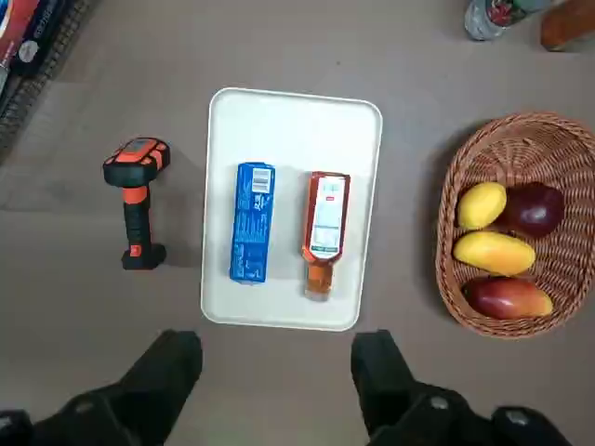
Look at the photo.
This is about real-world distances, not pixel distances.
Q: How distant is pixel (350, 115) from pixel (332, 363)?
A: Roughly 0.420 m.
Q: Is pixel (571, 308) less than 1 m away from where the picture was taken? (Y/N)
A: Y
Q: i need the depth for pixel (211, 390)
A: Roughly 0.633 m from the viewpoint.
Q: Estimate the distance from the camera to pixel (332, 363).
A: 0.629 m.
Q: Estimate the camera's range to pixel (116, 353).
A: Around 0.617 m.
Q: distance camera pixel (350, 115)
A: About 0.556 m from the camera.
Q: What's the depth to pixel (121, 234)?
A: I'd say 0.583 m.
